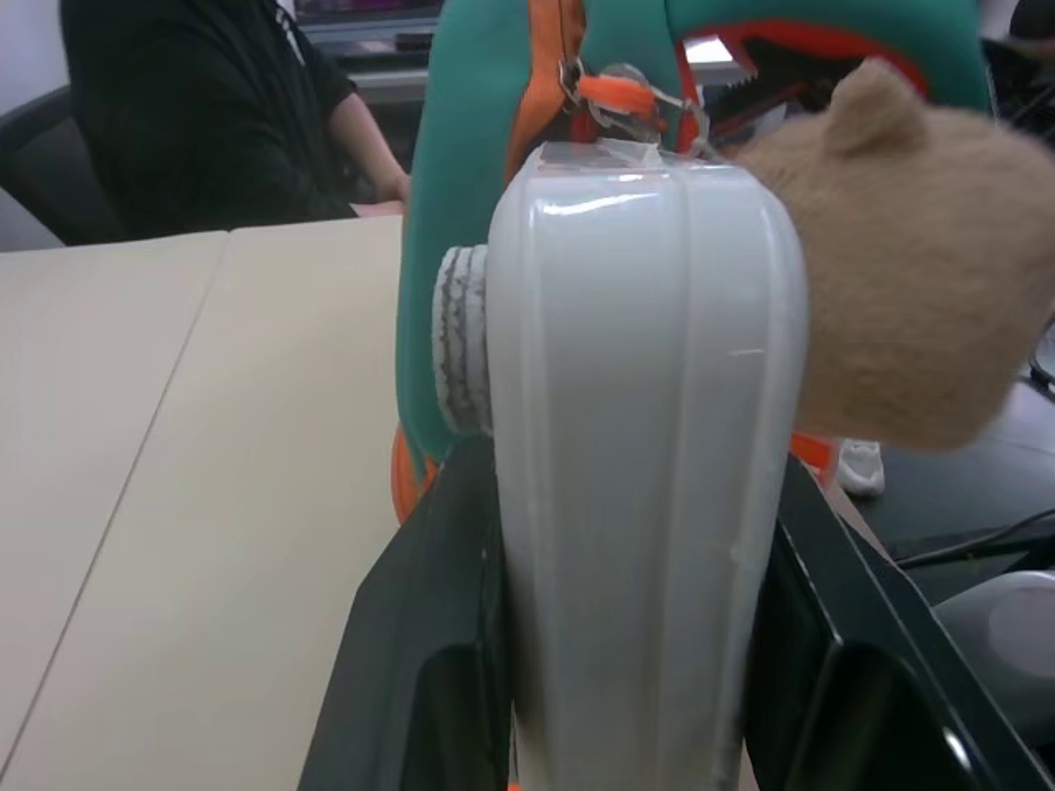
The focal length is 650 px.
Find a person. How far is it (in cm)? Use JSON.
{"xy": [215, 117], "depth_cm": 85.0}
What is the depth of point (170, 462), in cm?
39.0
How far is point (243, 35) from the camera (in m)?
0.872
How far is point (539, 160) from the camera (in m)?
0.074
